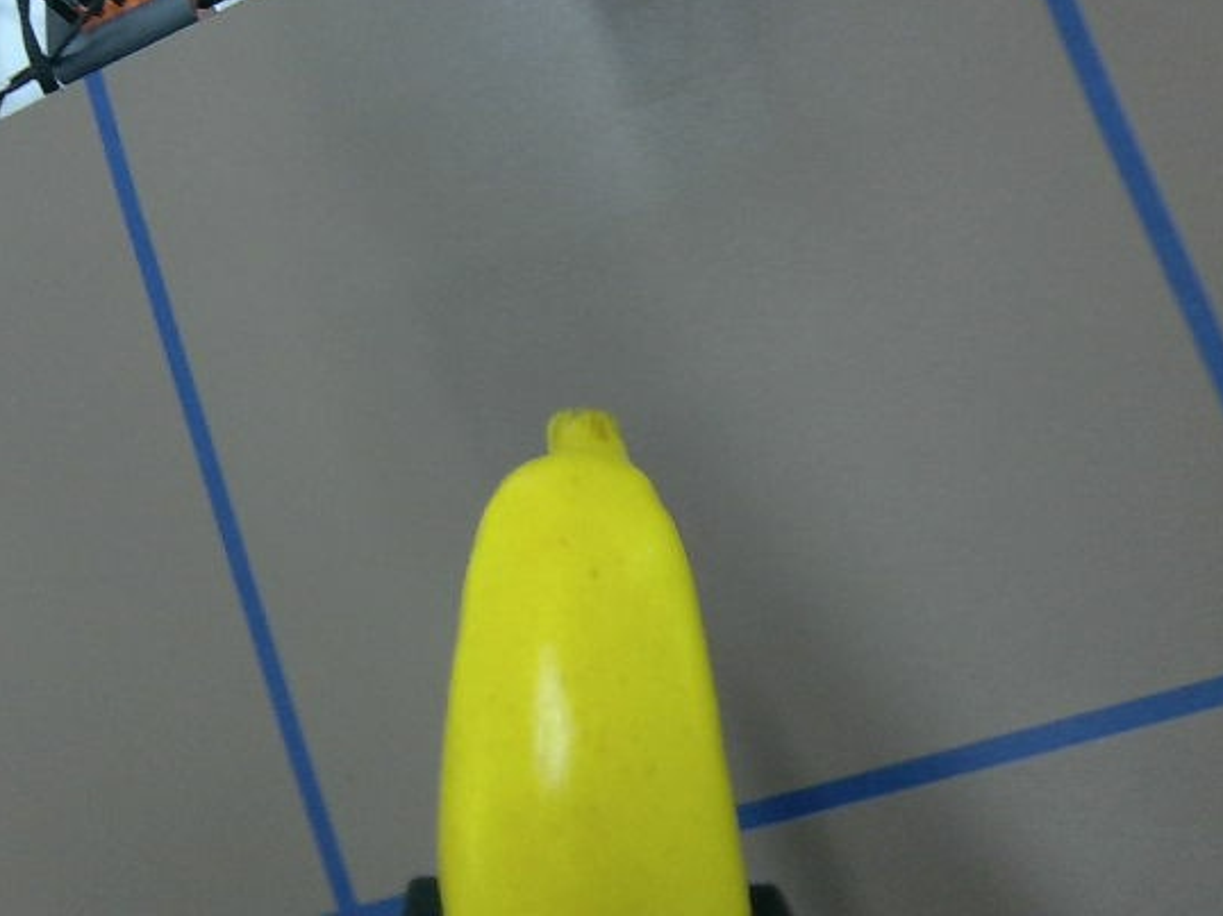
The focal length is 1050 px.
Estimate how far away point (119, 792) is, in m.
0.49
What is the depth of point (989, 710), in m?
0.39
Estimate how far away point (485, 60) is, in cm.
45.3
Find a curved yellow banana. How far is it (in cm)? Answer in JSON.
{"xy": [585, 778], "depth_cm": 13.1}
